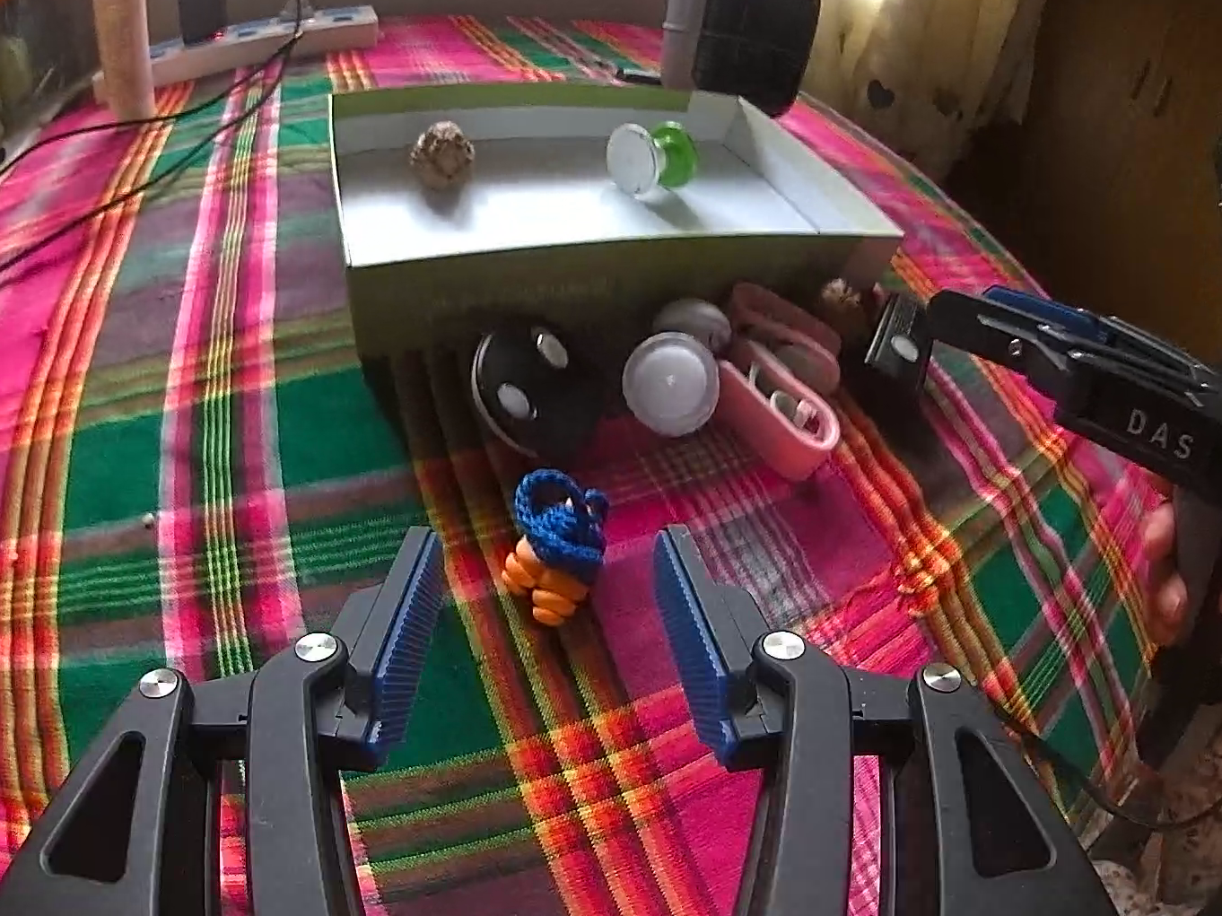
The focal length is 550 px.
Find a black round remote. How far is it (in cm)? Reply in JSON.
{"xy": [530, 382], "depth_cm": 14.4}
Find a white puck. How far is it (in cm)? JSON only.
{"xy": [671, 384], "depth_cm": 15.0}
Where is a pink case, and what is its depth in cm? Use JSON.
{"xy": [781, 400], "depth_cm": 16.4}
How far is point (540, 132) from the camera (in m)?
0.273
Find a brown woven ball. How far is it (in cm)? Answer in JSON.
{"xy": [442, 153], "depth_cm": 21.1}
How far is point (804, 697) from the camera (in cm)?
6.0
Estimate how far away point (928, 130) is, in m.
0.686
